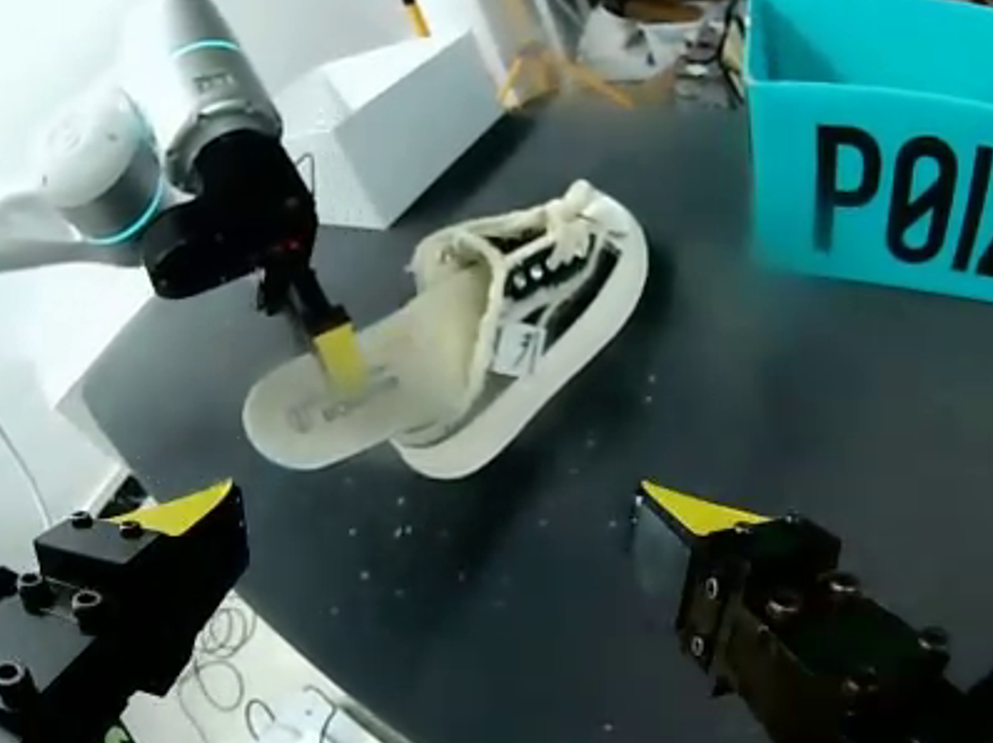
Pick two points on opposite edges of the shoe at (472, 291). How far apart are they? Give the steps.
Real size: about 13.6 cm
Endpoints: (422, 243), (565, 382)
Size in the image = sqrt((565 - 422)^2 + (382 - 243)^2) = 199 px
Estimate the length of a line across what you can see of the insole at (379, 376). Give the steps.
Real size: about 6.0 cm
Endpoints: (358, 336), (406, 427)
Size in the image = sqrt((406 - 358)^2 + (427 - 336)^2) = 103 px
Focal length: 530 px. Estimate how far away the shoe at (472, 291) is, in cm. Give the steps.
Depth = focal length * real size / size in the image = 530 * 13.6 / 199 = 36.2 cm
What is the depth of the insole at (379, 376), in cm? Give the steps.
Depth = focal length * real size / size in the image = 530 * 6.0 / 103 = 30.9 cm
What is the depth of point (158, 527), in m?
0.082
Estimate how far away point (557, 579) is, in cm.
25.9
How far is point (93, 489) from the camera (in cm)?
148.0
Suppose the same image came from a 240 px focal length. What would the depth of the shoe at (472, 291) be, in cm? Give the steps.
Depth = focal length * real size / size in the image = 240 * 13.6 / 199 = 16.4 cm
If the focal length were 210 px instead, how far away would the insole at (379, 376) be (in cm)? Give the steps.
Depth = focal length * real size / size in the image = 210 * 6.0 / 103 = 12.2 cm
